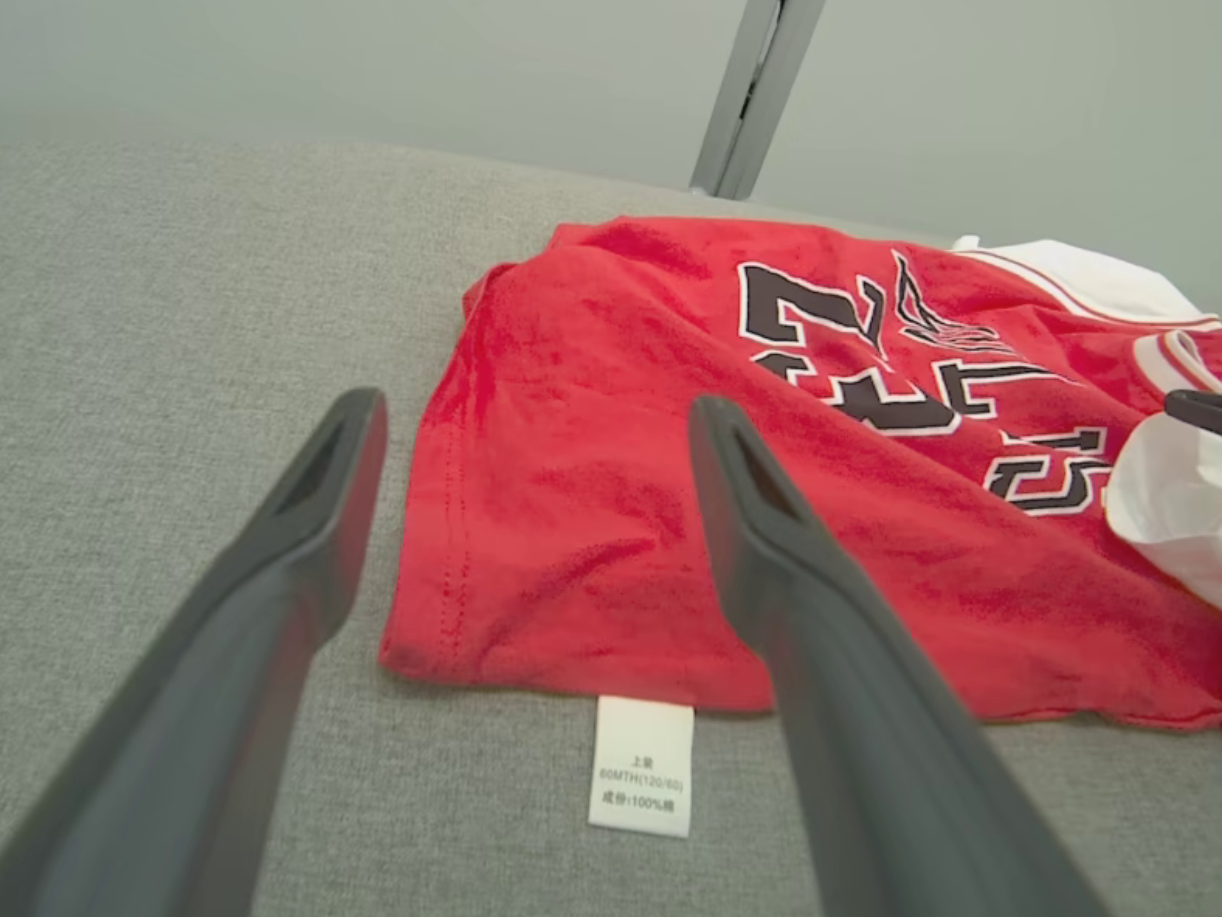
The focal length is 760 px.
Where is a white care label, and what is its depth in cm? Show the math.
Position in the image: (642, 764)
Endpoints: (594, 762), (690, 770)
Apparent size = √((690 - 594)² + (770 - 762)²) = 96 px
Real size ≈ 2.5 cm
Distance from the camera = focal length · real size / apparent size = 760 · 2.5 / 96 = 19.8 cm
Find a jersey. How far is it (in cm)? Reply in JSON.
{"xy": [945, 376], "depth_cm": 30.9}
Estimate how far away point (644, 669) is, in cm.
20.5
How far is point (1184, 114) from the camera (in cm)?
79.4
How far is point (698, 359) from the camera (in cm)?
27.3
